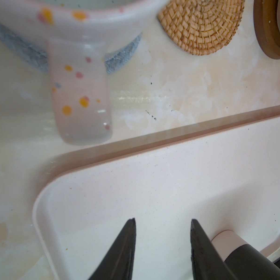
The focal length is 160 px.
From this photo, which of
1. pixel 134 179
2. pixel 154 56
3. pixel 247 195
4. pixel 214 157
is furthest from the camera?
pixel 247 195

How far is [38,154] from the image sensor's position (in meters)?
0.14

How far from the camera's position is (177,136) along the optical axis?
173 millimetres

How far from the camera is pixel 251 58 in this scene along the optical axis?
0.17 m

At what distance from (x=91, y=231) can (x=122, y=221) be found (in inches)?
1.21

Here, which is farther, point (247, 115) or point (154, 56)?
point (247, 115)

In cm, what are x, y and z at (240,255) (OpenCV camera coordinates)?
(13.5, 14.5, 19.4)

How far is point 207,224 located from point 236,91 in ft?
0.59

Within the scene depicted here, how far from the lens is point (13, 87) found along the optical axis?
12.6cm

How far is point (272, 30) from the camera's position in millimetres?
162

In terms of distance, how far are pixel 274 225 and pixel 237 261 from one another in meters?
0.17

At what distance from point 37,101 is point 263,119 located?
0.861ft

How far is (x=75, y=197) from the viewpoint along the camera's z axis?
6.15 inches

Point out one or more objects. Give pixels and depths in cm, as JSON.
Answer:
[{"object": "tray", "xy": [208, 170], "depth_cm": 19.5}]

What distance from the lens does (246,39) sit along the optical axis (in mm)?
166

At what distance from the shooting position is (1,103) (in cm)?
12.7

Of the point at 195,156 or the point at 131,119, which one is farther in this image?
the point at 195,156

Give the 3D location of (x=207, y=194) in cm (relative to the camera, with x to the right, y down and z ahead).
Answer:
(9.4, 7.0, 20.5)
